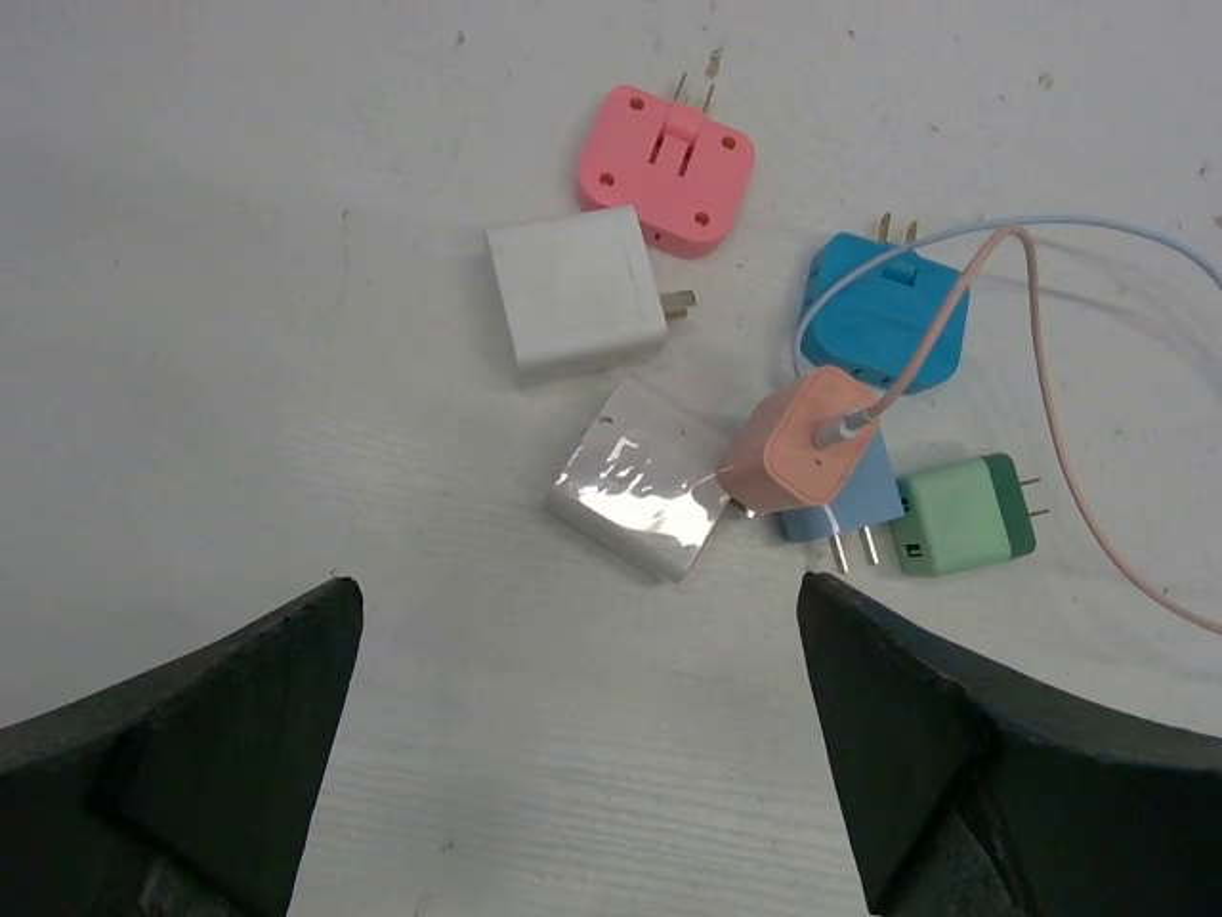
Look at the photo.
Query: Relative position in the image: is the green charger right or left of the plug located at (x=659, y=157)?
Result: right
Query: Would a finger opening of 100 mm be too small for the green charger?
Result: Nope.
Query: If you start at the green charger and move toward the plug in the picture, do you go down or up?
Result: up
